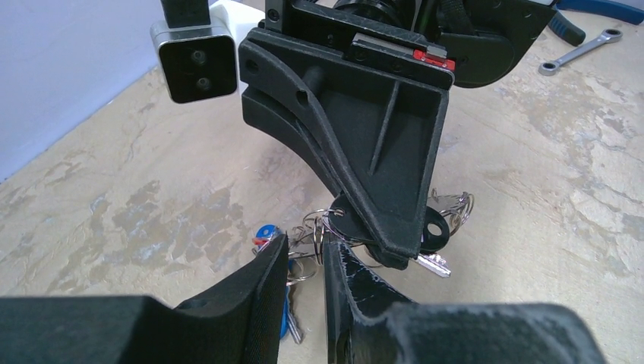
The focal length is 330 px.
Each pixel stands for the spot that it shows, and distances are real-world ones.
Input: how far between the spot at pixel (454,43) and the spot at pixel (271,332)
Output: 19cm
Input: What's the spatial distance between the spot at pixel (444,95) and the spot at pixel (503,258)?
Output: 17cm
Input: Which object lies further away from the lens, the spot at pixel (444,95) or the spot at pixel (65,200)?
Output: the spot at pixel (65,200)
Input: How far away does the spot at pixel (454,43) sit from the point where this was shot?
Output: 20cm
